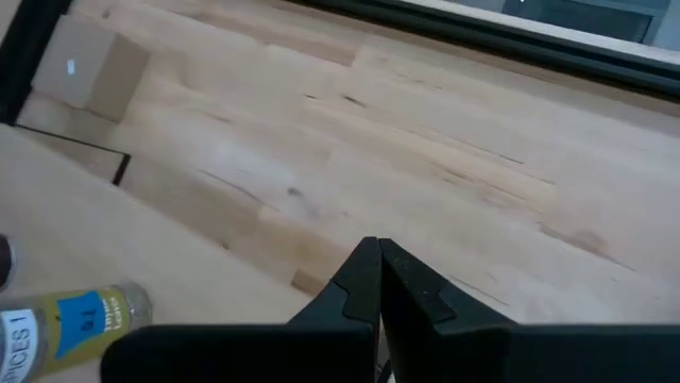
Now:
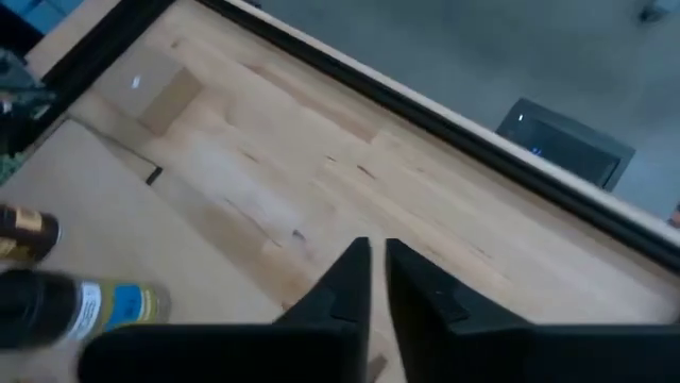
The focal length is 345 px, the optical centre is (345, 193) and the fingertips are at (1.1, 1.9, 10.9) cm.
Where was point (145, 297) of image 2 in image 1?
[109, 305]
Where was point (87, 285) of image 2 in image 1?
[10, 314]
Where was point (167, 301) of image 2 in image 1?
[145, 303]
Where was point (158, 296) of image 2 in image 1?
[132, 299]
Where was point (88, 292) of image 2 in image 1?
[15, 320]
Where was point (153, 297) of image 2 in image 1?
[123, 302]
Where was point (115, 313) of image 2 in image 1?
[65, 333]
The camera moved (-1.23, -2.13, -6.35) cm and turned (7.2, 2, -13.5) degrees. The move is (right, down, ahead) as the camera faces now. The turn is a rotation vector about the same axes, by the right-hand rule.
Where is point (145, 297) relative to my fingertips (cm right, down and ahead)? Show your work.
In image 1: (109, 305)
Lens distortion: small
With the camera's turn undone = (109, 305) rotated by (-7.2, -2, 13.5) degrees = (54, 293)
Disparity in x = 54 − 145 = -91 px
Pixels from centre = 54 − 345 = -291 px
Depth = (focal length × move right − pixels from centre × move ahead) / disparity = (345 × (-1.23) − (-291) × (-6.35)) / (-91) = (-424.35 − 1847.85) / (-91) = -2272.2 / (-91) = 25.0 cm
Right of the camera ≈ -14.7 cm
Down from the camera ≈ 7.6 cm
From the fingertips = (right, down, depth) − fingertips = (-14.7, 7.6, 25.0) − (1.1, 1.9, 10.9) = (-15.8, 5.7, 14.1) cm
Would closing now pinch that exact spot? no
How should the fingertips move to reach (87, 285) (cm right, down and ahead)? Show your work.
In image 1: (10, 314)
Lens distortion: small
With the camera's turn undone = (10, 314) rotated by (-7.2, -2, 13.5) degrees = (-54, 279)
Disparity in x = -54 − 87 = -141 px
Pixels from centre = -54 − 345 = -399 px
Depth = (focal length × move right − pixels from centre × move ahead) / disparity = (345 × (-1.23) − (-399) × (-6.35)) / (-141) = (-424.35 − 2533.65) / (-141) = -2958 / (-141) = 21.0 cm
Right of the camera ≈ -15.9 cm
Down from the camera ≈ 5.7 cm
From the fingertips = (right, down, depth) − fingertips = (-15.9, 5.7, 21.0) − (1.1, 1.9, 10.9) = (-17.0, 3.8, 10.1) cm
Would closing now pinch that exact spot? no
